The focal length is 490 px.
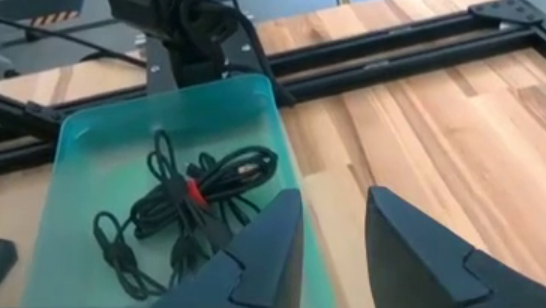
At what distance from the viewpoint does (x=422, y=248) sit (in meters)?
0.076

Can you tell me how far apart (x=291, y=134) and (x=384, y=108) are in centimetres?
9.8

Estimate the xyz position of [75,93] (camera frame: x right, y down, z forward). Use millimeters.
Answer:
(-233, -72, 581)

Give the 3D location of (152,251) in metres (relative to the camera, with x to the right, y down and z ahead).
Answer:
(-0.096, 0.077, 0.397)

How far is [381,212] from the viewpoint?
3.65 inches

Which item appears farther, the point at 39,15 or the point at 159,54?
the point at 39,15

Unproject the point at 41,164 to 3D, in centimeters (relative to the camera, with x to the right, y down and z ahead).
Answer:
(-23.2, 1.0, 49.6)

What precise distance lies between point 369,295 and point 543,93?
0.929 ft

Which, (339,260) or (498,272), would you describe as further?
(339,260)

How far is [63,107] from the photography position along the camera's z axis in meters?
0.537

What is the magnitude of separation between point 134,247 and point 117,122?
0.409 ft

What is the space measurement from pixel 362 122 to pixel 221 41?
0.157 meters

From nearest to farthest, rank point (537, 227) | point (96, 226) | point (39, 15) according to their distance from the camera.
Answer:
point (537, 227) → point (96, 226) → point (39, 15)

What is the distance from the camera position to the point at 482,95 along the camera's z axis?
0.481m

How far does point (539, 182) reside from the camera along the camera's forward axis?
1.294ft

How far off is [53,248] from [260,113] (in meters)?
0.215

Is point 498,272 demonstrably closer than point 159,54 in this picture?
Yes

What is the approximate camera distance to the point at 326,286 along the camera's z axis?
11.32 inches

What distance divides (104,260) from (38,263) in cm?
7.3

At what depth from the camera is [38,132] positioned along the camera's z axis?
0.470 metres

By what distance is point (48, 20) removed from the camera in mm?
2566

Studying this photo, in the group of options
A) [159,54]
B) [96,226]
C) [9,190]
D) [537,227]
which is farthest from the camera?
[159,54]

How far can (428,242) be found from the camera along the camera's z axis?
7.8cm
